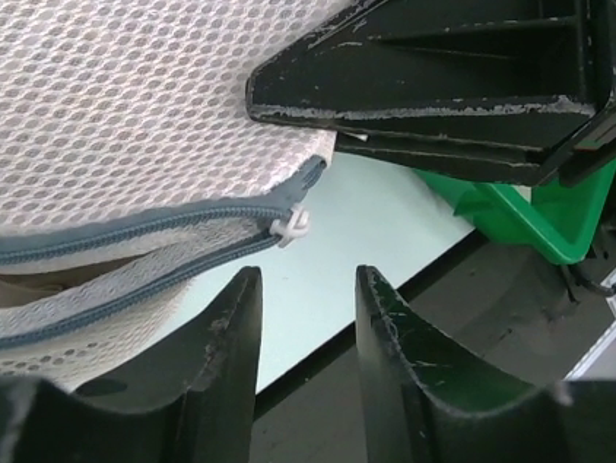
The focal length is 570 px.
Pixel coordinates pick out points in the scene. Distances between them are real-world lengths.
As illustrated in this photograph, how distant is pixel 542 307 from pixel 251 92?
33.5 cm

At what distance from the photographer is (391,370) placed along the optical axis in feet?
0.287

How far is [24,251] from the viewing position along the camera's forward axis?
0.117m

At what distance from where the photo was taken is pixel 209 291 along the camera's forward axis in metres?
0.287

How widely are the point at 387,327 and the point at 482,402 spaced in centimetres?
3.9

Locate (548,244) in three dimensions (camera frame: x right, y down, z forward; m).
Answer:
(0.137, 0.007, 0.327)

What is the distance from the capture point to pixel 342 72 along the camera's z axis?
0.127 metres

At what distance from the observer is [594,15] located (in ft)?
0.385

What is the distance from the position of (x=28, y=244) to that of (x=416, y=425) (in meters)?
0.088

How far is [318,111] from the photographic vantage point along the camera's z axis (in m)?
0.125

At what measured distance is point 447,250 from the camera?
36.8cm

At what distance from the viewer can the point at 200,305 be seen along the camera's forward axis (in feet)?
0.930

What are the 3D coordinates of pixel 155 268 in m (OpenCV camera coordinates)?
(-0.034, 0.008, 0.126)

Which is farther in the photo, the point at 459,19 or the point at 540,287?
the point at 540,287

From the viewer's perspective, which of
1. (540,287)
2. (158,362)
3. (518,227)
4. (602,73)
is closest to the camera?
(158,362)

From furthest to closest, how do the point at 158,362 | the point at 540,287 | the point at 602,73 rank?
the point at 540,287
the point at 602,73
the point at 158,362

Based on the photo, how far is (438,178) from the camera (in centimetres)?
34.6

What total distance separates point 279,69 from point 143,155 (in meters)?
0.035

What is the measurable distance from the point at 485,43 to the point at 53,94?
9.4cm

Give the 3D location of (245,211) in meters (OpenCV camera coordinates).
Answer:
(-0.014, -0.005, 0.126)

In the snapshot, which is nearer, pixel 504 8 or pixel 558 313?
pixel 504 8

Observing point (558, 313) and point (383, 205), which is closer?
point (383, 205)
